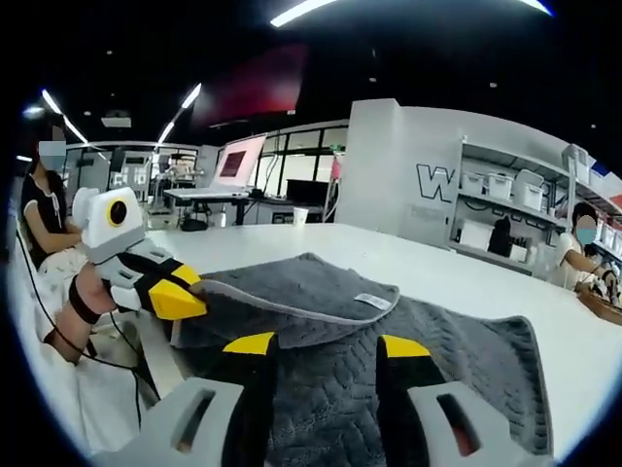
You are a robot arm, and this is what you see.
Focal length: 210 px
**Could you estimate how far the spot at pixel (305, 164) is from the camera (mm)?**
4127 mm

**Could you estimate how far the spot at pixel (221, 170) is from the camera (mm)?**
819 mm

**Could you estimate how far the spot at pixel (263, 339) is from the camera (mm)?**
97 mm

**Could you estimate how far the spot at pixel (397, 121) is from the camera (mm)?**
2396 mm

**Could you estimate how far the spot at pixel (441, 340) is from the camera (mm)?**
213 mm

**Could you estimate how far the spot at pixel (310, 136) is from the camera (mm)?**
3998 mm

